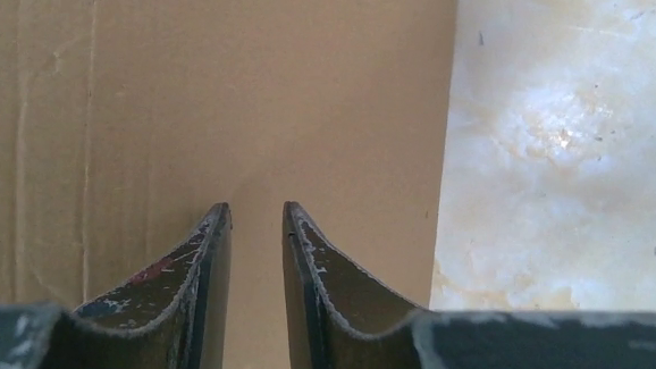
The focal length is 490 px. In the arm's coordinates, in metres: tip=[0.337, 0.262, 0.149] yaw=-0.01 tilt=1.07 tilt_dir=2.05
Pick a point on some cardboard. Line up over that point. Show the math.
Cardboard: pixel (107, 49)
Where the gripper would land: (367, 196)
Gap right in the picture ~ -0.010 m
Gap up in the picture ~ 0.044 m
Picture right, in the arm's axes = (cos(yaw), sin(yaw)) = (cos(-0.01), sin(-0.01)) = (1.000, -0.010)
Picture up, in the arm's axes = (-sin(yaw), cos(yaw)) = (0.010, 1.000)
Move = gap right * picture right + gap up * picture up = -0.010 * (1.000, -0.010) + 0.044 * (0.010, 1.000) = (-0.010, 0.044) m
New position = tip + move = (0.337, 0.262) + (-0.010, 0.044) = (0.327, 0.306) m
Distance to move = sqrt((-0.010)**2 + 0.044**2) = 0.045 m
Lined up already (within 0.02 m)? 0.045 >= 0.02, so no
